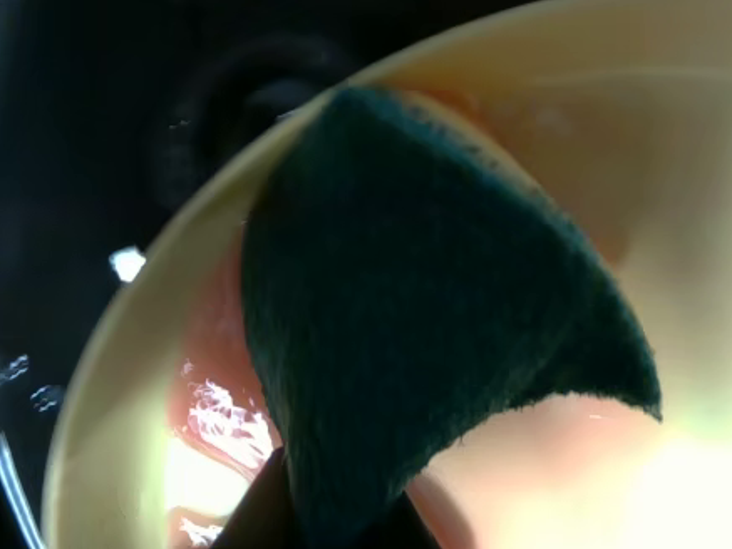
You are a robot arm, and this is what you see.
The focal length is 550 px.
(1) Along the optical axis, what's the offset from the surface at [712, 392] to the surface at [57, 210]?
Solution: -26 mm.
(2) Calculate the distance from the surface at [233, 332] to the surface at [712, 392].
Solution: 92 mm.
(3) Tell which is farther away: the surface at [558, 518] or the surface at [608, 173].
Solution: The surface at [558, 518].
